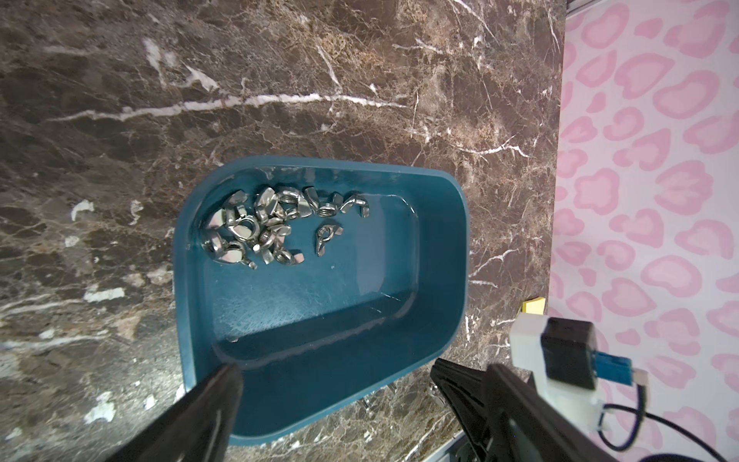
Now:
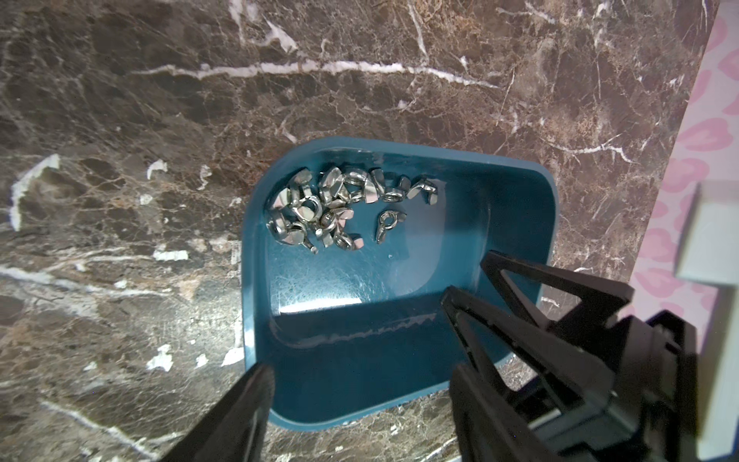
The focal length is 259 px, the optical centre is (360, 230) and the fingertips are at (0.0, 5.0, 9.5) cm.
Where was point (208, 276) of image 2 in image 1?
[149, 310]
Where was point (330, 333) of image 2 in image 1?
[280, 350]
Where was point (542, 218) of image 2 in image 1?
[456, 215]
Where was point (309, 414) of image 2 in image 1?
[259, 427]
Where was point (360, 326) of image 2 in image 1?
[313, 336]
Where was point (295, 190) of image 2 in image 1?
[230, 210]
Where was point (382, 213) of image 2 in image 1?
[320, 228]
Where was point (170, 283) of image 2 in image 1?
[106, 324]
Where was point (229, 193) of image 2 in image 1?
[163, 224]
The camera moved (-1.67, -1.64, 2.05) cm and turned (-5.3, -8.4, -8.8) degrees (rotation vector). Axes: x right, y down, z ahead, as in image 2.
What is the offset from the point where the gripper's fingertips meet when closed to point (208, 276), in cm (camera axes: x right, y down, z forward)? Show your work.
In image 1: (149, 310)
Lens distortion: small, but non-square pixels can throw off triangulation
Estimated depth ≈ 17.7 cm
Right of the camera ≈ -10.4 cm
Down from the camera ≈ 2.9 cm
From the fingertips = (right, down, depth) − fingertips = (-10.4, 2.9, 17.7) − (0.0, 5.0, 9.5) = (-10.4, -2.1, 8.2) cm
Between the fingers? no
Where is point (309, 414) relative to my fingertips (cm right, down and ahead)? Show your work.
In image 1: (259, 427)
Lens distortion: small
With the camera's turn undone = (259, 427) rotated by (5.3, 8.4, 8.8) degrees = (281, 370)
Disparity in y = 370 − 414 = -44 px
Pixels from centre = 370 − 230 = 140 px
Depth = (focal length × move down − pixels from centre × move ahead) ÷ disparity = (259 × (-1.64) − 140 × 2.05) ÷ (-44) = (-424.76 − 287) ÷ (-44) = -711.76 ÷ (-44) = 16.2 cm
Right of the camera ≈ -3.2 cm
Down from the camera ≈ 10.8 cm
From the fingertips = (right, down, depth) − fingertips = (-3.2, 10.8, 16.2) − (0.0, 5.0, 9.5) = (-3.2, 5.8, 6.7) cm
Between the fingers? no
